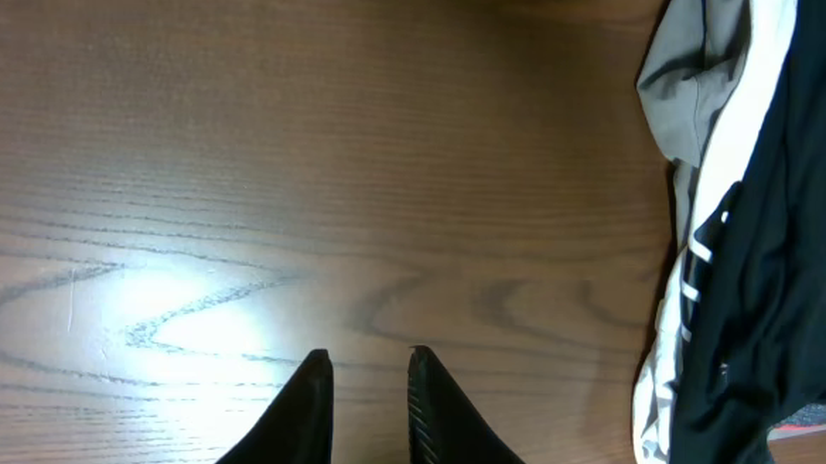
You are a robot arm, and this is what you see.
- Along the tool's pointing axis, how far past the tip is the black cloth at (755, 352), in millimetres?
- ~189 mm
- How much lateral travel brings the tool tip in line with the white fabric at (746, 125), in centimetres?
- 24.6 cm right
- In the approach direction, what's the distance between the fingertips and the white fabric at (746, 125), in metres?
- ~0.226 m
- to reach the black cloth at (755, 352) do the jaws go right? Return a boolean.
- true
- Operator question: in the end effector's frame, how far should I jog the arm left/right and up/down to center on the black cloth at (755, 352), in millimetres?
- 279 mm right, 156 mm down
